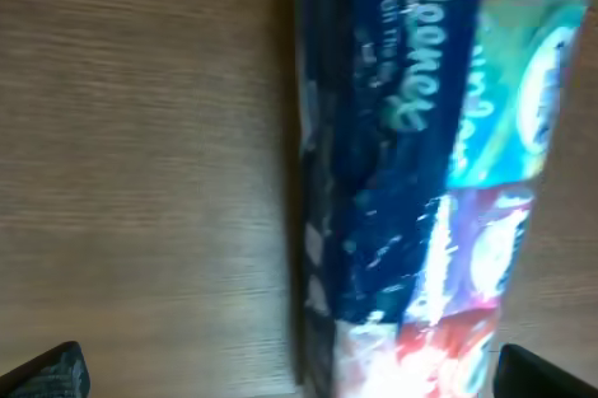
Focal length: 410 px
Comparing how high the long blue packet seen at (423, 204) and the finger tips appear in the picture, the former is higher.
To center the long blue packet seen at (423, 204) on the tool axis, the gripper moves 0.040 meters right and 0.022 meters up.
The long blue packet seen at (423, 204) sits 0.063 meters from the gripper's fingertips.
